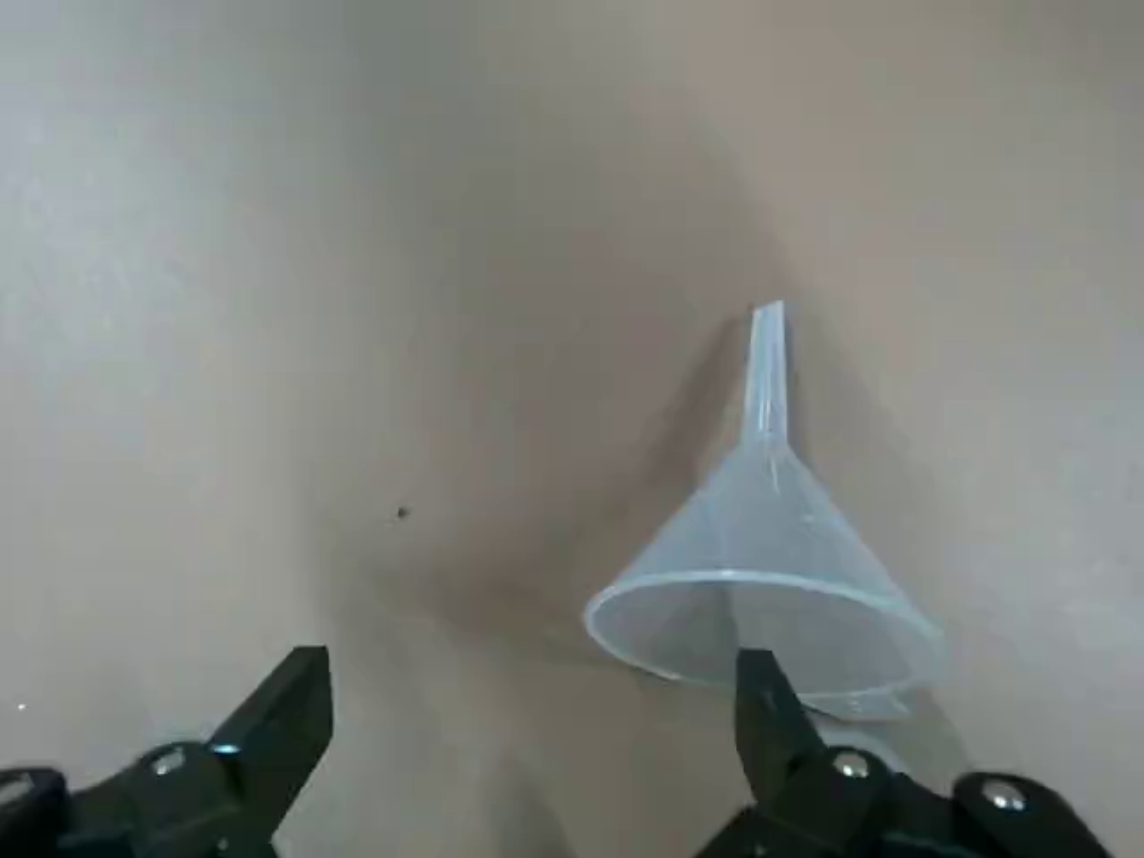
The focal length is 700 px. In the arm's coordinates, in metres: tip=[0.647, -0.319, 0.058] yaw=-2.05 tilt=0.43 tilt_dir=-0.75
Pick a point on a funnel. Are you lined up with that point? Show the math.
Funnel: at (757, 567)
Spot straight below the gripper: (526, 658)
Error right in the picture ≈ 0.062 m
Error up in the picture ≈ 0.024 m
Picture right, in the arm's axes = (cos(yaw), sin(yaw)) = (cos(-2.05), sin(-2.05)) = (-0.461, -0.887)
Picture up, in the arm's axes = (-sin(yaw), cos(yaw)) = (0.887, -0.461)
Move = error right × picture right + error up × picture up = 0.062 × (-0.461, -0.887) + 0.024 × (0.887, -0.461) = (-0.007, -0.066) m
Goal = tip + move = (0.647, -0.319) + (-0.007, -0.066) = (0.640, -0.385) m
Distance to move = √((-0.007)² + (-0.066)²) = 0.066 m
Lined up (within 0.02 m)? 0.066 ≥ 0.02, so no
